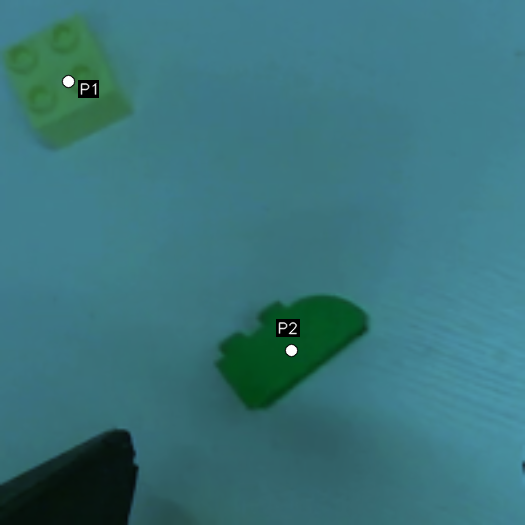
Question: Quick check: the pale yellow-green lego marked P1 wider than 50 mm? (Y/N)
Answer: N

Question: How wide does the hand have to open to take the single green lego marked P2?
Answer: 26 mm

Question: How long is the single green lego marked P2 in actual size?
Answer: 44 mm

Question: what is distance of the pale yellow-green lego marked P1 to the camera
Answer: 229 mm

